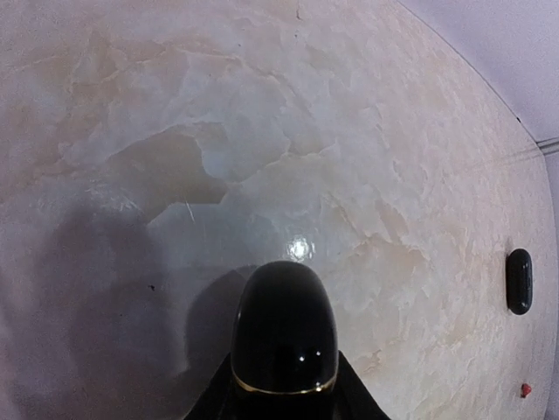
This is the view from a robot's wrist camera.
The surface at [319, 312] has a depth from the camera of 8.0cm.
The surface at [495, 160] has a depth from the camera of 27.3cm.
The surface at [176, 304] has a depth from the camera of 9.1cm.
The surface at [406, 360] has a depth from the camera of 14.4cm.
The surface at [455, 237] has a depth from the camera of 18.9cm.
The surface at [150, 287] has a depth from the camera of 8.7cm.
